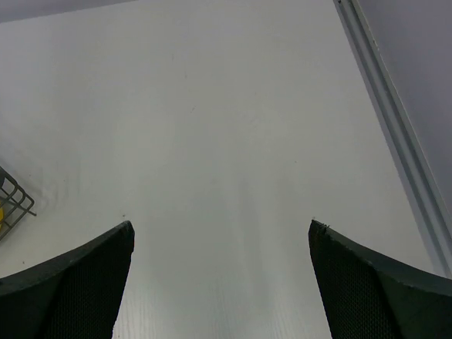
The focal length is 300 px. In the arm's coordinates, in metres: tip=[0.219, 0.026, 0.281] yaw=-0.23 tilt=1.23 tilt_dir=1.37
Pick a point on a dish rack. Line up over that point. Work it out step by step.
Dish rack: at (9, 213)
Spot straight below the gripper: (237, 273)
Offset right in the image: about -0.313 m
Offset up in the image: about 0.079 m
Image right, in the arm's axes = (cos(yaw), sin(yaw)) = (cos(-0.23), sin(-0.23)) = (0.974, -0.228)
Image up, in the arm's axes = (-sin(yaw), cos(yaw)) = (0.228, 0.974)
Move = offset right * image right + offset up * image up = -0.313 * (0.974, -0.228) + 0.079 * (0.228, 0.974) = (-0.287, 0.148) m
Goal = tip + move = (0.219, 0.026) + (-0.287, 0.148) = (-0.068, 0.174) m
Length of the move = sqrt((-0.287)^2 + 0.148^2) = 0.323 m
Lined up to begin with (within 0.02 m)? 0.323 >= 0.02, so no
